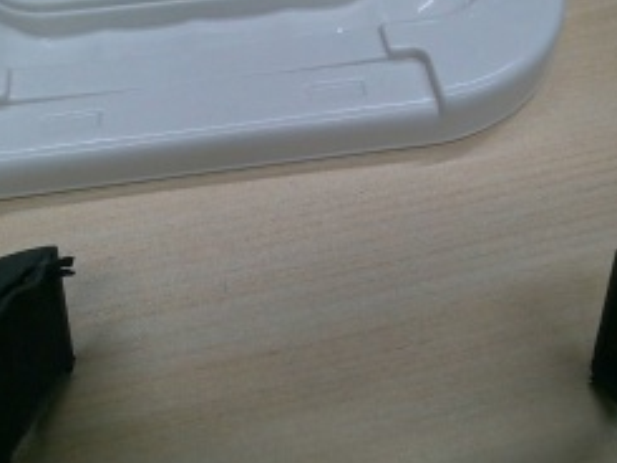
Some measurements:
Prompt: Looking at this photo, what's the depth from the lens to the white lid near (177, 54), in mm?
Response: 121mm.

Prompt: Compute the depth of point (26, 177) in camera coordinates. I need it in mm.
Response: 108mm.

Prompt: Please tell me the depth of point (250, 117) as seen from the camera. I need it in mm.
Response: 111mm.

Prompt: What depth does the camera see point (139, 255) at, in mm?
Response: 108mm.

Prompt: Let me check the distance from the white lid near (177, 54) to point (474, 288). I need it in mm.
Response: 80mm.

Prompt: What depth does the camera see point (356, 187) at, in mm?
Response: 117mm.

